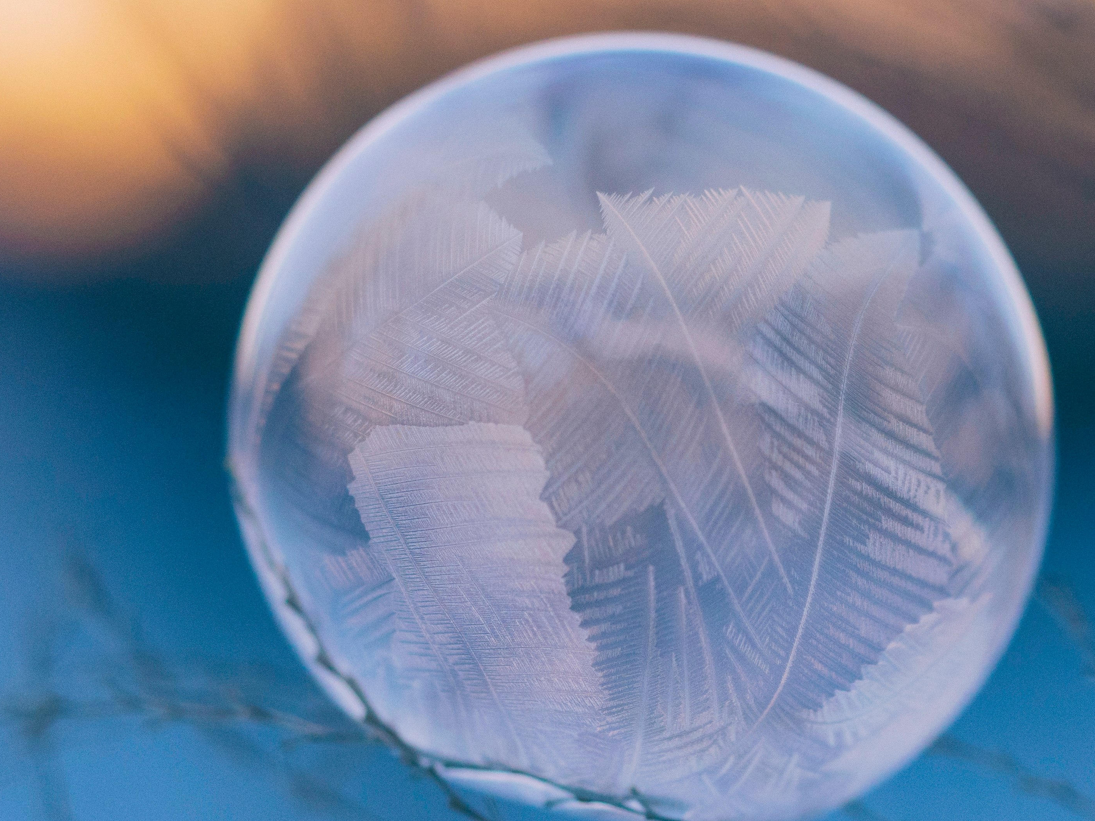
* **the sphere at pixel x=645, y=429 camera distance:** 7.5 centimeters
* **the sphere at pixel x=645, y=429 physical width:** 4.5 centimeters
